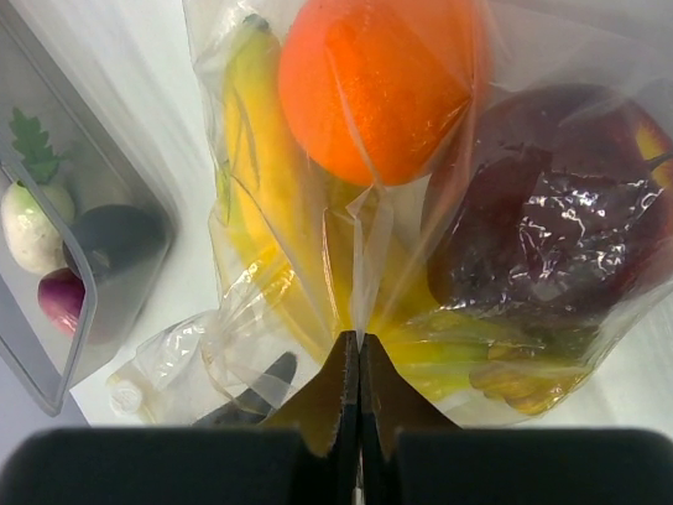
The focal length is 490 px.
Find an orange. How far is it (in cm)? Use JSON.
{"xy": [386, 63], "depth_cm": 15.3}
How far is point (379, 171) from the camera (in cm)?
16.1
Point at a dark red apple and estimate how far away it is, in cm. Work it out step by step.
Position in the image: (570, 224)
Edge pixels: (535, 321), (617, 93)
Size in the image = √((617 - 535)² + (321 - 93)²) = 242 px
Physical size ≈ 8.7 cm
Distance from the camera = focal length × physical size / size in the image = 490 × 8.7 / 242 = 17.6 cm
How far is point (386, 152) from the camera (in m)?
0.159
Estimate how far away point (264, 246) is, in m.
0.193
